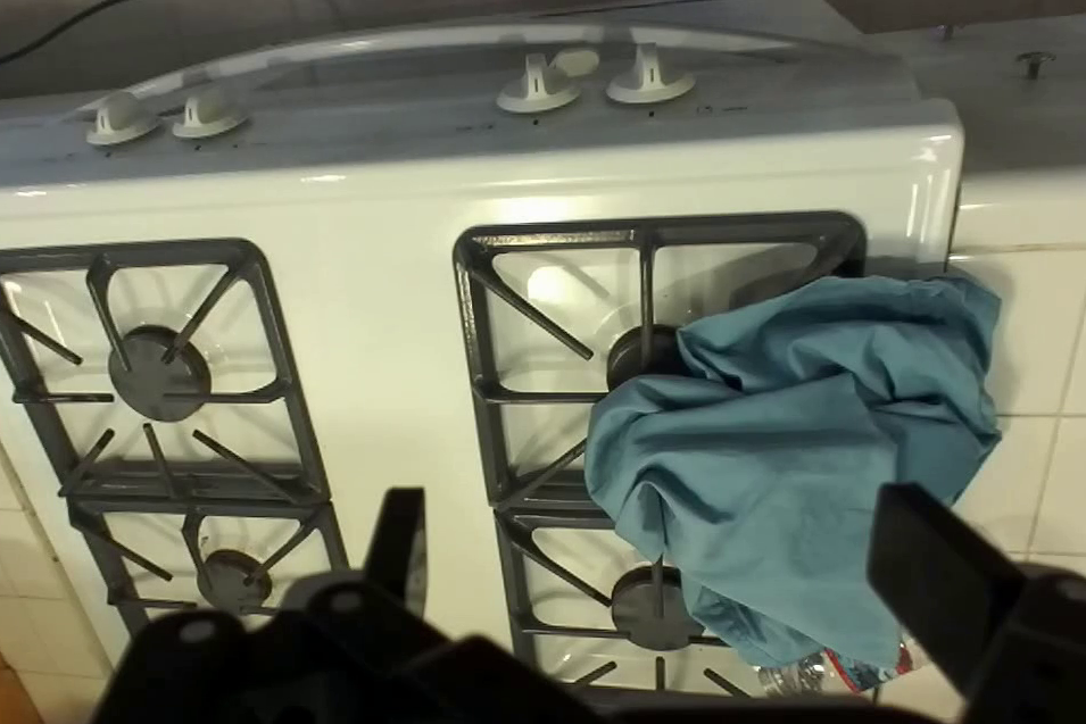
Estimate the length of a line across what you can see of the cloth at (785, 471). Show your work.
Physical size: about 24.7 cm
Endpoints: (585, 471), (976, 471)
Apparent size = 976 - 585 = 391 px
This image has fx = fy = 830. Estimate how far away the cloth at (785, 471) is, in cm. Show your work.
Distance = focal length * physical size / apparent size = 830 * 24.7 / 391 = 52.4 cm
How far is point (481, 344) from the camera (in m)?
0.60
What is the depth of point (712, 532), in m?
0.52
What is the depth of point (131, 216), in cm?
59.7
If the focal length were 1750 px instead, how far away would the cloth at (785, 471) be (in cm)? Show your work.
Distance = focal length * physical size / apparent size = 1750 * 24.7 / 391 = 110.5 cm
